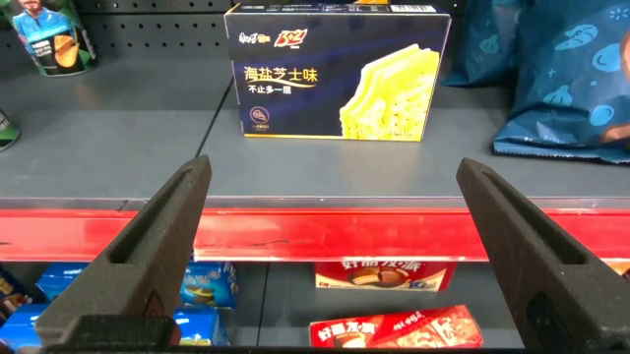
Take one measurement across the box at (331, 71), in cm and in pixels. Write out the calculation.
Actual span ≈ 18.1 cm
Endpoints: (233, 70), (436, 73)
Span in pixels = sqrt((436 - 233)^2 + (73 - 70)^2) = 203 px
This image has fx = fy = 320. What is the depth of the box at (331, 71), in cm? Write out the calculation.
Distance = focal length * actual span / span in pixels = 320 * 18.1 / 203 = 28.5 cm
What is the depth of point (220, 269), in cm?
54.9
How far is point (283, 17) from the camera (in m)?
0.251
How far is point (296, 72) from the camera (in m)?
0.281
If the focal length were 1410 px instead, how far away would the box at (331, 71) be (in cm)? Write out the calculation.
Distance = focal length * actual span / span in pixels = 1410 * 18.1 / 203 = 125.7 cm
